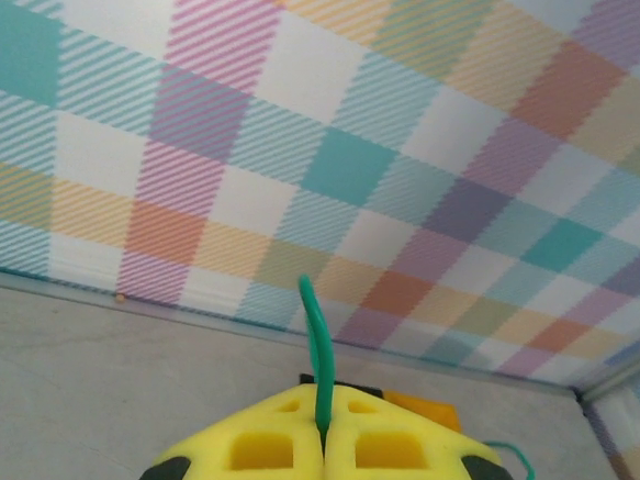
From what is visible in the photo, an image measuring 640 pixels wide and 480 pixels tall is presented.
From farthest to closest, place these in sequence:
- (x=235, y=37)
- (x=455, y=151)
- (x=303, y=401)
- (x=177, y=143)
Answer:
(x=455, y=151) → (x=177, y=143) → (x=235, y=37) → (x=303, y=401)

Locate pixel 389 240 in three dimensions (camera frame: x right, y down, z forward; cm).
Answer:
(9.4, 0.0, 58.8)

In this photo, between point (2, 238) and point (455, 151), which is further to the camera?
point (2, 238)

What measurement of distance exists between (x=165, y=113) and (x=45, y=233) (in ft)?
0.787

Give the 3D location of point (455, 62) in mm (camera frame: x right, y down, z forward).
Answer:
(135, -177, 430)

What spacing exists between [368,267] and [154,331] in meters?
0.310

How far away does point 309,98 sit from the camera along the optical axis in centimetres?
44.5

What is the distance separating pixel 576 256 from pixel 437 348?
27.9 cm

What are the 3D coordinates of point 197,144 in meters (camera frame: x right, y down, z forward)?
(-0.134, -0.104, 0.471)

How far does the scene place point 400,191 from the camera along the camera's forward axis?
1.749 feet

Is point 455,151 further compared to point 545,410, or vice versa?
point 545,410

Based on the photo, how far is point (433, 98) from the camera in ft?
1.491

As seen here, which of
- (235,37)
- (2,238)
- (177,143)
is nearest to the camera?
(235,37)

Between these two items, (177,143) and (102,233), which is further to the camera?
(102,233)

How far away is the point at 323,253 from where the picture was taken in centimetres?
59.5

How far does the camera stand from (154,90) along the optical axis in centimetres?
42.7

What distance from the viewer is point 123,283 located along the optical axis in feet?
1.986

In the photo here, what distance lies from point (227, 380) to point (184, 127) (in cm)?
33.3

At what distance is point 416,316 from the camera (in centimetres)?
70.7

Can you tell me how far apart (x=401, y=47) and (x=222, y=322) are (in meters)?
0.453

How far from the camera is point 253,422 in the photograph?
0.073 meters

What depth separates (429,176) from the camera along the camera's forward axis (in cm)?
52.1

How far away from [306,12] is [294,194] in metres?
0.203
